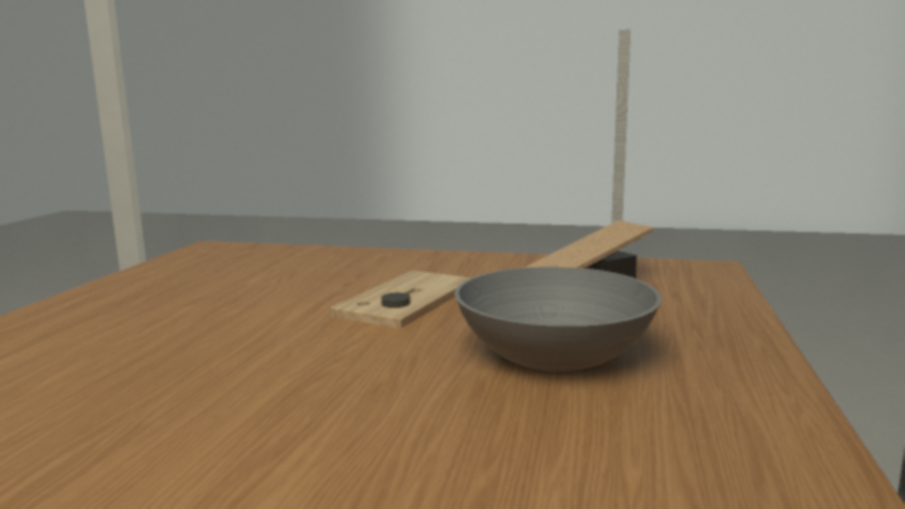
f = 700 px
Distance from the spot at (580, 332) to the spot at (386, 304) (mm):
213
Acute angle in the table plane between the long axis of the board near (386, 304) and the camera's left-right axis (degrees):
63
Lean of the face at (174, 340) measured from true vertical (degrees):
90
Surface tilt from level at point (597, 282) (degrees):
68
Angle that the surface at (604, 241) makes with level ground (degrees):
14
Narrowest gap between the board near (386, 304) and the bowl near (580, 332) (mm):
69
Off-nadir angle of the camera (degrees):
76
